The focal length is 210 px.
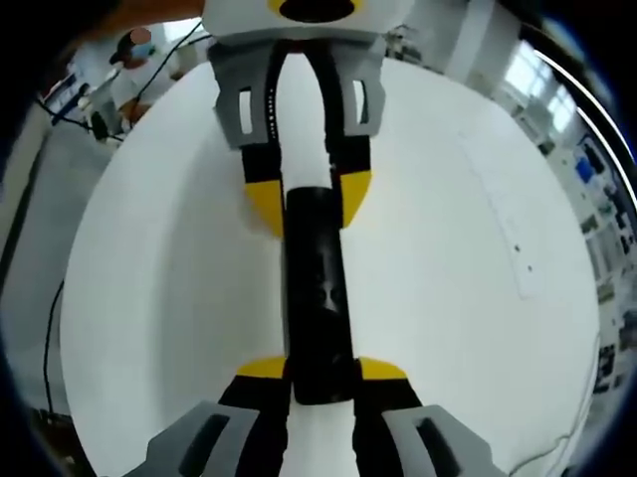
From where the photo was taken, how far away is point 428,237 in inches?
6.78

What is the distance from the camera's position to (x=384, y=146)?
21.5 cm

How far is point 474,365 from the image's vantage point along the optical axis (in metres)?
0.130

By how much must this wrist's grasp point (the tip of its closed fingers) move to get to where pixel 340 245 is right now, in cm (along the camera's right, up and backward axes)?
(0.3, 6.2, -1.2)

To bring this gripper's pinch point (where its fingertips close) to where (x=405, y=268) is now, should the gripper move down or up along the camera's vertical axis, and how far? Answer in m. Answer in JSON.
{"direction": "up", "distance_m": 0.044}

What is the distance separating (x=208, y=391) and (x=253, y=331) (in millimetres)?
61

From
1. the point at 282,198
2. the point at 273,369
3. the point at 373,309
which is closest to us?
the point at 273,369

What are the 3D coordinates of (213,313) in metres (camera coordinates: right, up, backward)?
(-0.077, -0.043, -0.136)

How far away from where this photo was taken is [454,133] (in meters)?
0.256

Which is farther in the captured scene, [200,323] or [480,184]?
[480,184]

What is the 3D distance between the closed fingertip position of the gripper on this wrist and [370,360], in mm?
35

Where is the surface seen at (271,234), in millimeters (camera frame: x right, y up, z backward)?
(-38, 17, -163)

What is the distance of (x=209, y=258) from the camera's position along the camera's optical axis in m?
0.151

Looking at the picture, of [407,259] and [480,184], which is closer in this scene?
[407,259]

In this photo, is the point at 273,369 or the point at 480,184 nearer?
the point at 273,369

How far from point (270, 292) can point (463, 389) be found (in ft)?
0.600

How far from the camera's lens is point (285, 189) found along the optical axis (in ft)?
0.592

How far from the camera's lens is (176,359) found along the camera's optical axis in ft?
0.392

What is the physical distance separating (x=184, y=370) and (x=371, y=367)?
5.26 inches

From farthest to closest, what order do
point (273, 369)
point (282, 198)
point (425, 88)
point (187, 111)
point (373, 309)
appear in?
point (425, 88) → point (187, 111) → point (373, 309) → point (282, 198) → point (273, 369)

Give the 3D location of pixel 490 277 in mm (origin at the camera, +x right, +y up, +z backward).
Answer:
(173, -23, -162)

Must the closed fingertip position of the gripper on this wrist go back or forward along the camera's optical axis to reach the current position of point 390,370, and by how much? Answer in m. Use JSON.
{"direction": "back", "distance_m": 0.044}

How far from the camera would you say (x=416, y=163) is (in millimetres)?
209

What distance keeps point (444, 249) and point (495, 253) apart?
0.262 feet

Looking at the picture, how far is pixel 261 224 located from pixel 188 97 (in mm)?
363

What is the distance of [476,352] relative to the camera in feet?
0.440

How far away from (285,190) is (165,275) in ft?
0.425
